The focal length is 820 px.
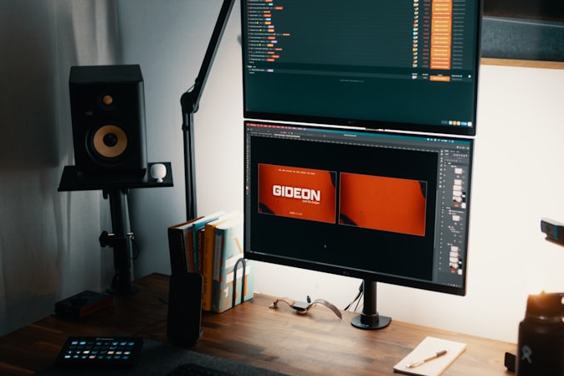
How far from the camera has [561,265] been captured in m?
1.92

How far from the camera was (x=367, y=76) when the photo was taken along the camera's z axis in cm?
186

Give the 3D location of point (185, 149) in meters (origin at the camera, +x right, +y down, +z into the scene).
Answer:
(-0.25, -0.10, 2.16)

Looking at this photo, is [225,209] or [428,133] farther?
[225,209]

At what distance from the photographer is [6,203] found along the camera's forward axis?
2.23 metres

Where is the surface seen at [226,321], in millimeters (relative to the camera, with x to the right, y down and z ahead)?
(-139, 332, 2036)

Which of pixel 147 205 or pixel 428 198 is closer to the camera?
pixel 428 198

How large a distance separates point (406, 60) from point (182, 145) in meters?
0.85

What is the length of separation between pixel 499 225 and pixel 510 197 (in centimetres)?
8

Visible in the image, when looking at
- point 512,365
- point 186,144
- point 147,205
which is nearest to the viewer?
point 512,365

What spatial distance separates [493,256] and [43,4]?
1386mm

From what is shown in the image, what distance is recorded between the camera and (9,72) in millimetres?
2216

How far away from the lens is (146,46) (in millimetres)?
2500

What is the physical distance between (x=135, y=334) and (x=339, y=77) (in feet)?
2.55

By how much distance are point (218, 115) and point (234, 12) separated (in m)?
0.30

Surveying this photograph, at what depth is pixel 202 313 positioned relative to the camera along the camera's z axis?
2093mm

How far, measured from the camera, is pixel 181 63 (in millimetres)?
2439

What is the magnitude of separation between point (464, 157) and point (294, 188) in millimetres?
430

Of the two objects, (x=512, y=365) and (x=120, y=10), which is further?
(x=120, y=10)

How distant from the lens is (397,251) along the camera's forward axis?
1.86 meters

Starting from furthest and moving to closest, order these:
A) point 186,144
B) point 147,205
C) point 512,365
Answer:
point 147,205 > point 186,144 > point 512,365

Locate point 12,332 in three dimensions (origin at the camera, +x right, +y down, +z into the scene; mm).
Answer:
(-692, 369, 2108)

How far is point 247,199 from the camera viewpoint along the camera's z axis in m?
2.05
